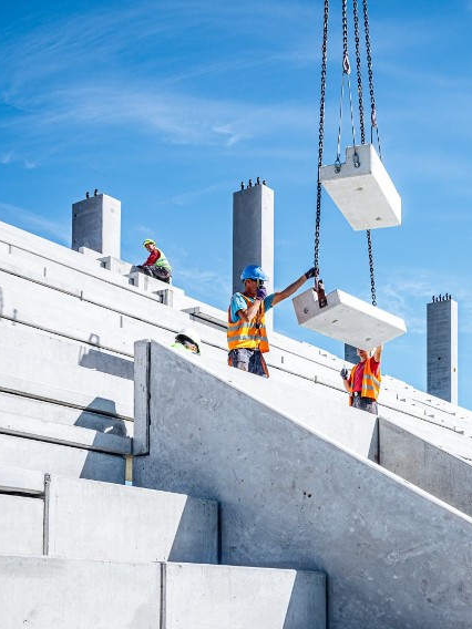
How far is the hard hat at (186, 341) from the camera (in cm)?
909.4
